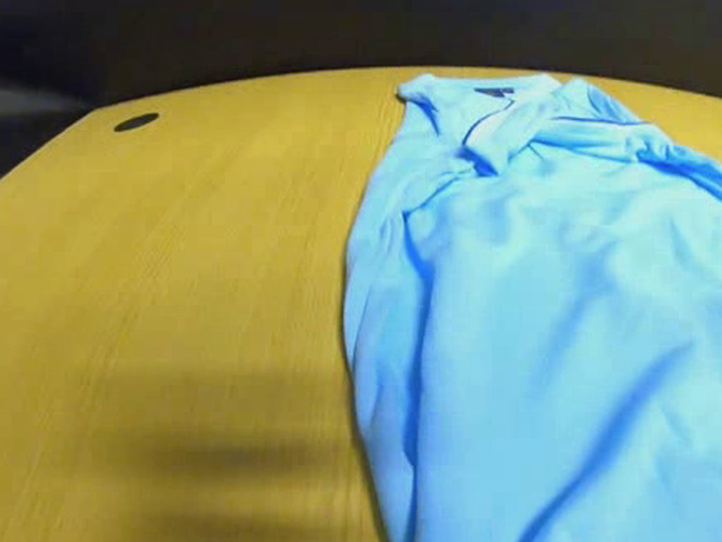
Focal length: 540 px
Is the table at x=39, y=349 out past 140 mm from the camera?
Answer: Yes.
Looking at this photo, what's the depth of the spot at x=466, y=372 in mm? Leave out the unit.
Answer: 188
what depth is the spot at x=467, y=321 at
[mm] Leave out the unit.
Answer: 211
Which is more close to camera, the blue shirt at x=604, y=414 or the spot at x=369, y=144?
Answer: blue shirt at x=604, y=414
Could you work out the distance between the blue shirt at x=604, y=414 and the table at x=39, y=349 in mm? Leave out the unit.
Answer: 266
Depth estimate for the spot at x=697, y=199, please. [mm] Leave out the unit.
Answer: 306
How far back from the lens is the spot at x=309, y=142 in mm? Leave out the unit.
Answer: 422
